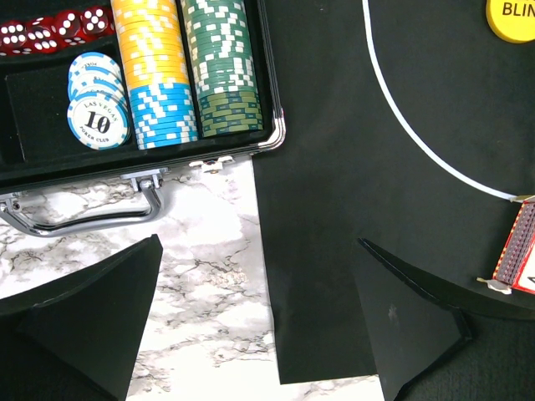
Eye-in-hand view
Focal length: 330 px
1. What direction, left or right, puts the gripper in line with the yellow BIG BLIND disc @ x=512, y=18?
Right, I think.
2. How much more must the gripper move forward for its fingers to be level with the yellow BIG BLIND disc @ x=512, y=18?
The yellow BIG BLIND disc @ x=512, y=18: 16.8 centimetres.
